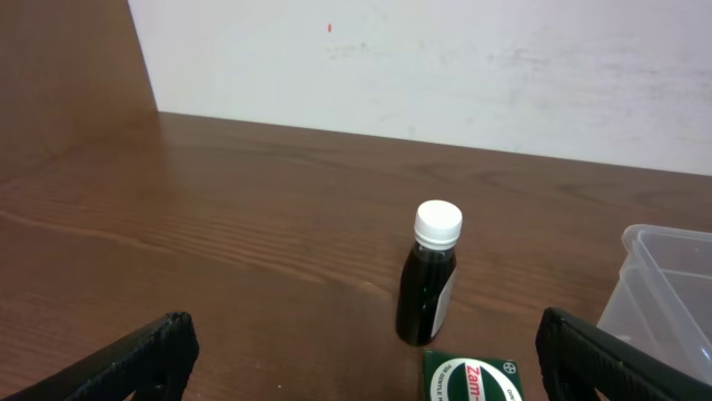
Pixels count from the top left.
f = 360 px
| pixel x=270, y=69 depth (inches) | 24.0 |
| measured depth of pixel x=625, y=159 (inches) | 21.5 |
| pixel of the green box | x=473, y=382 |
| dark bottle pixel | x=432, y=273 |
